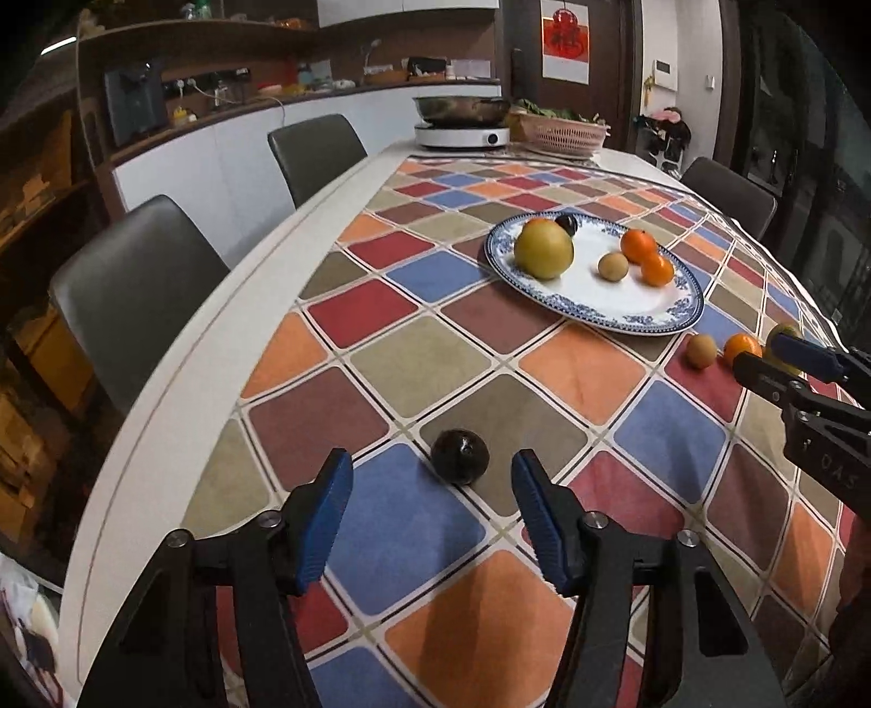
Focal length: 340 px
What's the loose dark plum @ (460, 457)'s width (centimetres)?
Close to 2.8 centimetres.
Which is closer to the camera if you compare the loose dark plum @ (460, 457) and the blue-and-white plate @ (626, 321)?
The loose dark plum is the nearer one.
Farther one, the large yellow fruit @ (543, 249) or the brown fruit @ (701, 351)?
The farther one is the large yellow fruit.
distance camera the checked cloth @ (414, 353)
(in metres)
Approximately 0.218 metres.
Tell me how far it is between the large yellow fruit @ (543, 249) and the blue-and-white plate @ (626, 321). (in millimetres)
The distance is about 85 millimetres.
